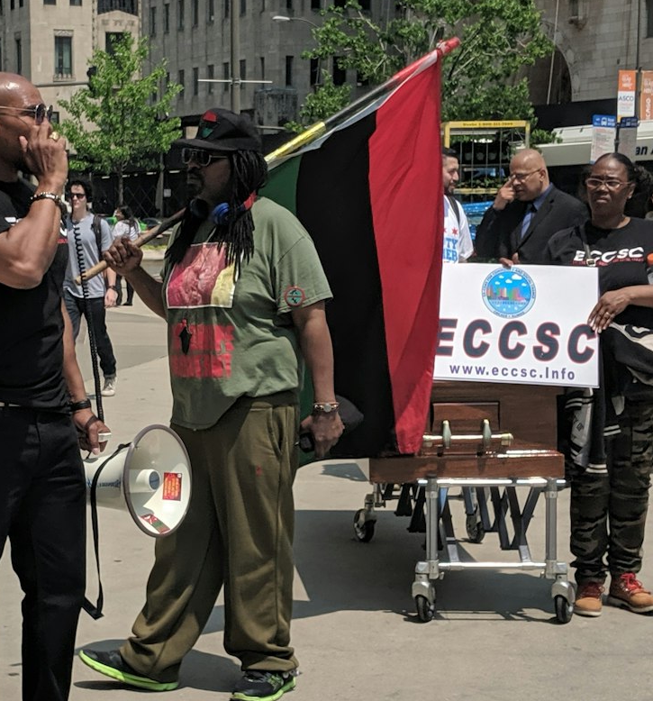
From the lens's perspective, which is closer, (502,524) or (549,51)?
(502,524)

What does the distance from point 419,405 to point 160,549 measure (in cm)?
136

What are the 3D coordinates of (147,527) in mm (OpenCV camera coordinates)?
(-539, 532, 4995)

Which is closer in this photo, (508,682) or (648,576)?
(508,682)

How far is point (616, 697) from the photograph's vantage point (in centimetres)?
569

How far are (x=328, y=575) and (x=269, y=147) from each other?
6.54 ft

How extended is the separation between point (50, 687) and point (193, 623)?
3.41 ft

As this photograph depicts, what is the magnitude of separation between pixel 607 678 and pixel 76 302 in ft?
29.6

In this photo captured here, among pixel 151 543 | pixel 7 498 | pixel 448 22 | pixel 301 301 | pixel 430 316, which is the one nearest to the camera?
pixel 7 498

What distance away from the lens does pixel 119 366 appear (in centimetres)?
1751

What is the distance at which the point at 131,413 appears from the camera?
43.8 ft

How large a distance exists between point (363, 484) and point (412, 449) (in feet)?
11.6

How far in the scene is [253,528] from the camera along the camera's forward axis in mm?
5634

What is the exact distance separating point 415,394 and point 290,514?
3.57 feet

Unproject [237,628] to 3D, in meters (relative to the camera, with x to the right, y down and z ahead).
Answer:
(-0.30, 0.95, 5.65)

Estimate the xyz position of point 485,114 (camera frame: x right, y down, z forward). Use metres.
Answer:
(5.15, -7.66, 54.31)

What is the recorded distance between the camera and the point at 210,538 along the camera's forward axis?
19.0ft

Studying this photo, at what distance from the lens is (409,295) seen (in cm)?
657

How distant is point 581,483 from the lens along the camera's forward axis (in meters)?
6.92

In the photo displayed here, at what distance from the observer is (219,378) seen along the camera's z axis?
5.54 m

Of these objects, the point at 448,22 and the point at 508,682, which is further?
the point at 448,22

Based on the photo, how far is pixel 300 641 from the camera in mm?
6424

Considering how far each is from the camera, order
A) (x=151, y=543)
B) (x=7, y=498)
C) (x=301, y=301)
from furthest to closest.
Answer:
(x=151, y=543)
(x=301, y=301)
(x=7, y=498)
